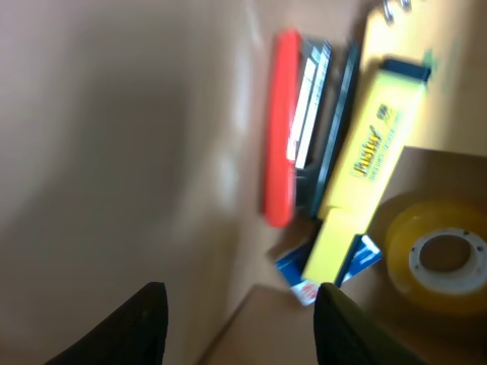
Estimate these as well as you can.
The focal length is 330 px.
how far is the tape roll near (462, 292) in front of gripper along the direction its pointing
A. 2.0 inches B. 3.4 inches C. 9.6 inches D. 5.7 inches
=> A
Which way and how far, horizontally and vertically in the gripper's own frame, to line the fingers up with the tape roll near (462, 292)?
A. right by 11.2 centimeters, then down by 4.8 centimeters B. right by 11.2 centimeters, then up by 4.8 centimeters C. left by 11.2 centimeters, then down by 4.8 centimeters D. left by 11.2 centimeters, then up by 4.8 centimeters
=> A
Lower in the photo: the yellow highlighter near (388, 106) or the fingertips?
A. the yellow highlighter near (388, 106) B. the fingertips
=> B
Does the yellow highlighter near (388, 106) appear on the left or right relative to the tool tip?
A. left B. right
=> B
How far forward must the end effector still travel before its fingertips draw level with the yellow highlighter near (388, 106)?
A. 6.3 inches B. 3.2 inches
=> B
